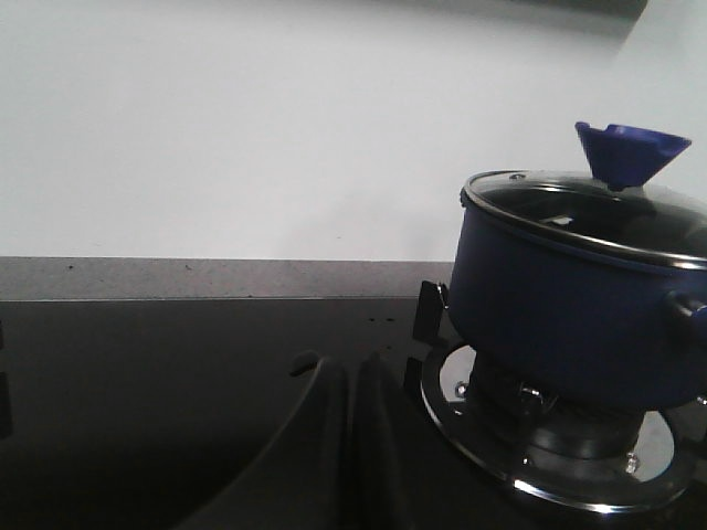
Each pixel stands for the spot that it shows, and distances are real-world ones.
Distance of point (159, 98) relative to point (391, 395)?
45.4 centimeters
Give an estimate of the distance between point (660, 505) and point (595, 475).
3.4 centimeters
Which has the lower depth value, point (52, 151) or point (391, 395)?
point (391, 395)
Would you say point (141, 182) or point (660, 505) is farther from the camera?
point (141, 182)
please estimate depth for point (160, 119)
48.9 centimeters
